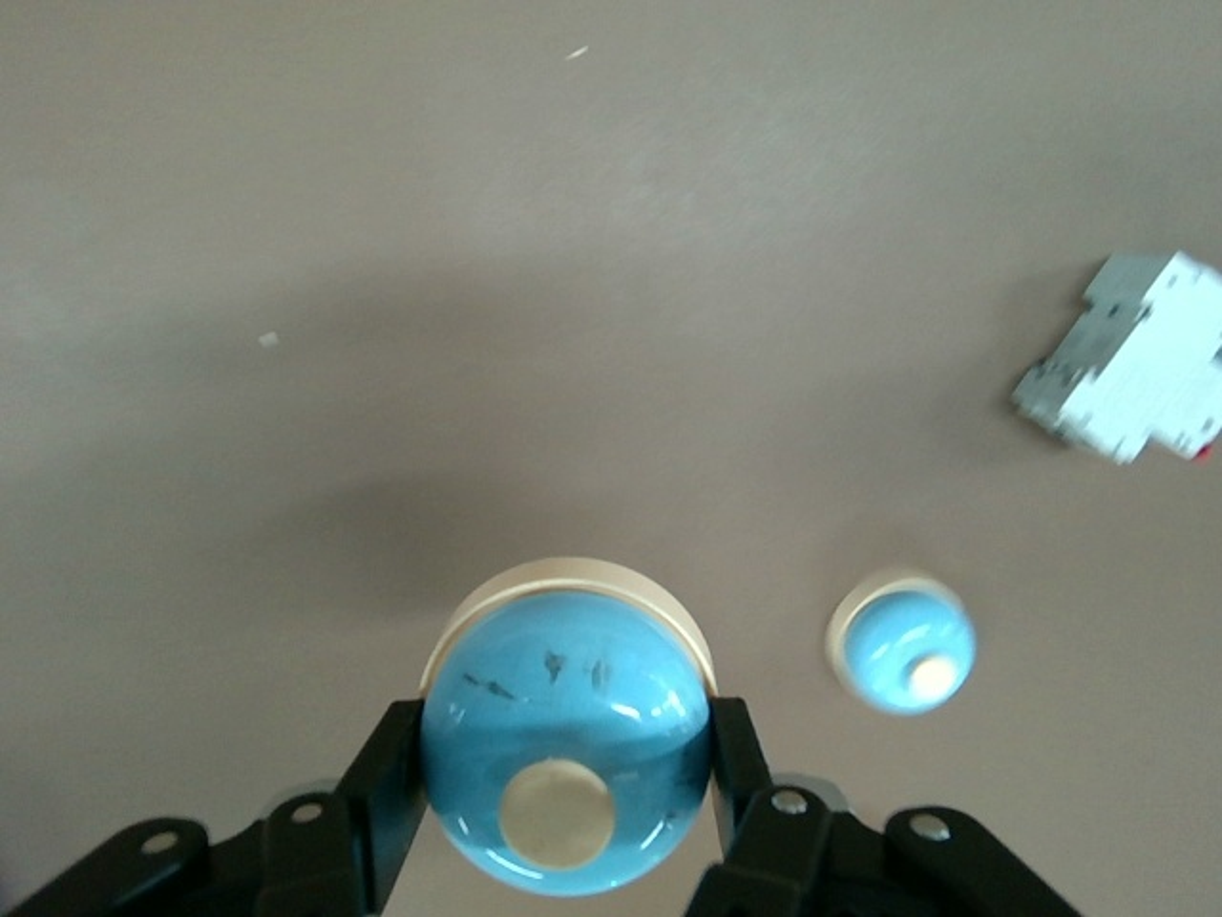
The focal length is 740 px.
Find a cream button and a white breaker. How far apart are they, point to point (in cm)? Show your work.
Cream button: pixel (558, 818), depth: about 12.4 cm
White breaker: pixel (1127, 363), depth: about 29.7 cm
Gap in the image plane: about 23.9 cm
Depth gap = 29.7 - 12.4 = 17.3 cm
Straight-line distance = sqrt(gap in the image plane^2 + depth gap^2) = sqrt(23.9^2 + 17.3^2) = 29.5 cm
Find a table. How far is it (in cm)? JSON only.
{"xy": [573, 344], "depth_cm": 31.2}
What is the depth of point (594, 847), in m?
0.124
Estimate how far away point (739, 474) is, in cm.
33.4
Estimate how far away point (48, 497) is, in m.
0.312
